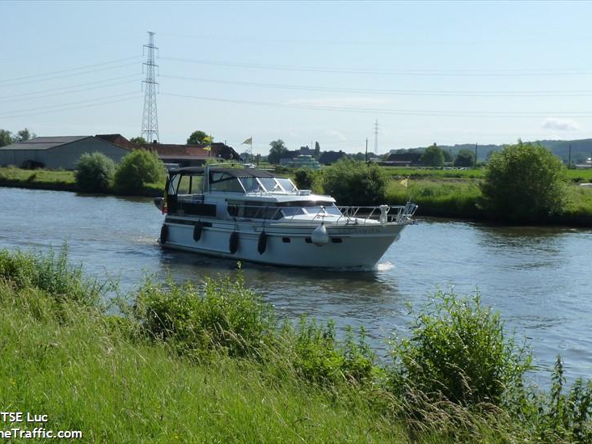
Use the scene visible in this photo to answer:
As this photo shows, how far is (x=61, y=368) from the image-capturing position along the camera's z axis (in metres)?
7.25

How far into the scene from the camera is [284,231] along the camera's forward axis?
25.4 metres

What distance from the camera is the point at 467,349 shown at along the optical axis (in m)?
8.10

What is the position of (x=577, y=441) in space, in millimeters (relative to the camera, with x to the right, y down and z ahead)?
(2769, 2168, 6877)

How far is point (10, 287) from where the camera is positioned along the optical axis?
1236cm

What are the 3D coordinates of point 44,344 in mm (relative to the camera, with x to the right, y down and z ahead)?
(-2898, 1414, 7955)

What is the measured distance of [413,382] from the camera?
26.8 ft

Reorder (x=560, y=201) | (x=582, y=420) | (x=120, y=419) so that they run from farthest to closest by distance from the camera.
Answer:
(x=560, y=201), (x=582, y=420), (x=120, y=419)

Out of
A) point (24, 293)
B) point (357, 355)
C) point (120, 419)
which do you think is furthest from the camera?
point (24, 293)

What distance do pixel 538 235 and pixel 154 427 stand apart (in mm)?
36493

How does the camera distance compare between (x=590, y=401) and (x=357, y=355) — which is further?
(x=357, y=355)

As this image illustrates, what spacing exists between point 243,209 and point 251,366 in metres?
19.0

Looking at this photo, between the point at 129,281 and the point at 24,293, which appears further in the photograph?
the point at 129,281

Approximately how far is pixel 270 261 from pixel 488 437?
64.5 feet

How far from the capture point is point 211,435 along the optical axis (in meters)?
5.83

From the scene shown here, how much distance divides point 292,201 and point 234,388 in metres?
19.3

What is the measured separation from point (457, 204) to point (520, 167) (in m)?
5.30

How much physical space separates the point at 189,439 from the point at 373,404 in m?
2.57

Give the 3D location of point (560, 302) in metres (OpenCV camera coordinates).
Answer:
(7.78, 2.36, 20.56)

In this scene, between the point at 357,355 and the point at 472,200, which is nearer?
the point at 357,355

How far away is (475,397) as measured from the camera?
7962 mm

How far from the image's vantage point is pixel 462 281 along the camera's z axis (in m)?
23.7

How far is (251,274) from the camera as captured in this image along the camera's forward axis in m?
24.5
